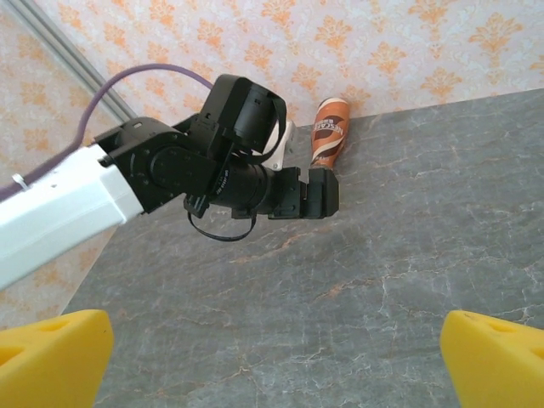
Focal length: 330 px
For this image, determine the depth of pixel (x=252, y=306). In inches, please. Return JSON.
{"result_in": 18.2}
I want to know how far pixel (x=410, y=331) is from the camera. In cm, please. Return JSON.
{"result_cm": 35.4}
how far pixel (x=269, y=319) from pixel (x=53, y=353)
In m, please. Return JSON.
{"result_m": 0.388}
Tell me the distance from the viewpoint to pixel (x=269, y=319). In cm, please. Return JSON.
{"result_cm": 43.7}
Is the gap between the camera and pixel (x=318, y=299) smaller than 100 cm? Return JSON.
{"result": true}
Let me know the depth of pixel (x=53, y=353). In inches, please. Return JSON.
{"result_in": 2.8}
